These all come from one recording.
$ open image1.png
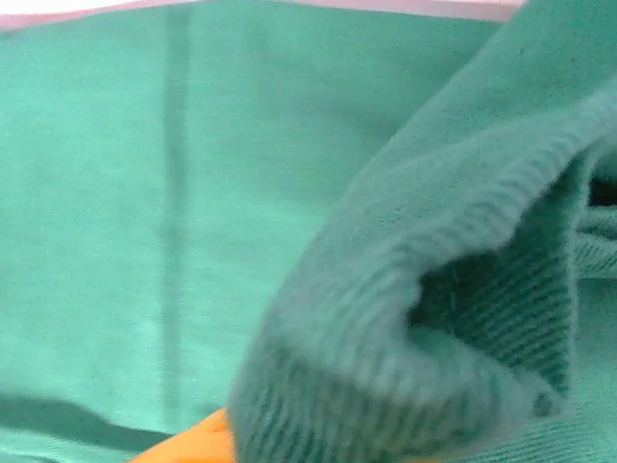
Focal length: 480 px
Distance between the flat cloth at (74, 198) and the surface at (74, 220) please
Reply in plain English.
Around 12 millimetres, point to point.
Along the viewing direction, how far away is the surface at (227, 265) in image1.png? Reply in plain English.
It's 225 millimetres away.
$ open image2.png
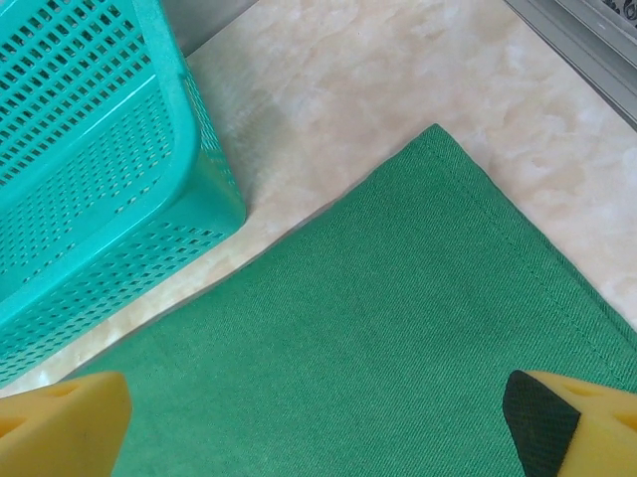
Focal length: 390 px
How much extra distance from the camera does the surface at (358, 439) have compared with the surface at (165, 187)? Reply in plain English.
Approximately 38 millimetres.
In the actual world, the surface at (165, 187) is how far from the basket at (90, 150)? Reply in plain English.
~269 millimetres
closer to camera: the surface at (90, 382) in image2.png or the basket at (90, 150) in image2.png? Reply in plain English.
The surface at (90, 382) in image2.png.
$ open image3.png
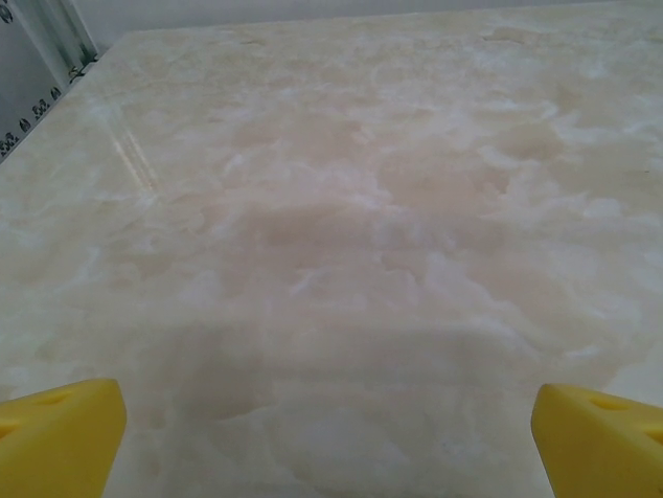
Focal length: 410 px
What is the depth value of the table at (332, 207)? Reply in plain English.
Looks like 225 millimetres.
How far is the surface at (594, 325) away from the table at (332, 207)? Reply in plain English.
Approximately 132 millimetres.
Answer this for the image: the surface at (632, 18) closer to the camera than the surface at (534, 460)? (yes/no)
no
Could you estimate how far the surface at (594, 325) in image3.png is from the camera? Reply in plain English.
Close to 166 millimetres.
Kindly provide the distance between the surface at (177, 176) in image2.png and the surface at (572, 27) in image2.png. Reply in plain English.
That's roughly 239 millimetres.
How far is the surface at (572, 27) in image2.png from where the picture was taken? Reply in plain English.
The camera is 227 millimetres from the surface at (572, 27) in image2.png.
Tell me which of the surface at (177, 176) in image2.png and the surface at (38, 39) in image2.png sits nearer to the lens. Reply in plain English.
Going with the surface at (177, 176) in image2.png.
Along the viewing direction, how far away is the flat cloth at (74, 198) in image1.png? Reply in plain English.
That's 246 millimetres.
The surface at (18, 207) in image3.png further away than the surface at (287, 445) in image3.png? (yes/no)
yes
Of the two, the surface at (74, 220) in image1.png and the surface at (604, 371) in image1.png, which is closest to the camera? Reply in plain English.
The surface at (604, 371) in image1.png, by the look of it.
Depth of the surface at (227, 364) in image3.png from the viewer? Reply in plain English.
Looks like 169 millimetres.
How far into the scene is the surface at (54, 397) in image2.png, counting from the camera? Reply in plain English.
The camera is 76 millimetres from the surface at (54, 397) in image2.png.
